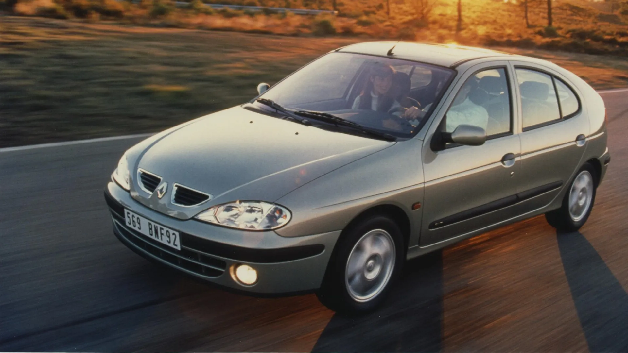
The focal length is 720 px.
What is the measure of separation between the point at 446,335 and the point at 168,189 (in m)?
1.86

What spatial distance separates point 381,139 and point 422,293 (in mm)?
1084

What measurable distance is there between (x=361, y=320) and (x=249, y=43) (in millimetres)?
14479

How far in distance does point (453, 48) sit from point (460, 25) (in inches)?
1497

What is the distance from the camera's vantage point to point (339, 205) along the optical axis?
409cm

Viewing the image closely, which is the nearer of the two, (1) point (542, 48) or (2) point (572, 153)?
(2) point (572, 153)

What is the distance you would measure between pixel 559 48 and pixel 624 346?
3341 cm

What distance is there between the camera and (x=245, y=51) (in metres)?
16.6

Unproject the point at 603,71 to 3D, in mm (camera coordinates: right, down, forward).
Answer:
(9376, -3400, 23375)

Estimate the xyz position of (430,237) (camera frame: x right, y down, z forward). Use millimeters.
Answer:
(785, 407, 4852)

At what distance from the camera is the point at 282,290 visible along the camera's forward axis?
404 cm

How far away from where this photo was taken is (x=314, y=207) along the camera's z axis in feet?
13.1

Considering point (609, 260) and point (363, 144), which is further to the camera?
point (609, 260)

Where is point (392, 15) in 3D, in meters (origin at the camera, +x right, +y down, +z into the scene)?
(5.82, -11.85, 53.28)

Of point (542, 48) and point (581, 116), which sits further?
point (542, 48)

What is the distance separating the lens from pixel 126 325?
406cm

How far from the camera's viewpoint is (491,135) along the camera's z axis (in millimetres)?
5285

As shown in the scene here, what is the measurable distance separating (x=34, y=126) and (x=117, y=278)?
194 inches

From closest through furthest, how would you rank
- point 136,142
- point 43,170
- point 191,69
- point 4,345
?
point 4,345
point 43,170
point 136,142
point 191,69

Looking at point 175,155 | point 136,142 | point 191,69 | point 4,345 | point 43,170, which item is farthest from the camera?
point 191,69

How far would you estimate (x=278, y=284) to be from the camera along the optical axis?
400cm

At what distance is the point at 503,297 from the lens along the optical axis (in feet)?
16.2

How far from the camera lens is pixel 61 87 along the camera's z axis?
35.1ft
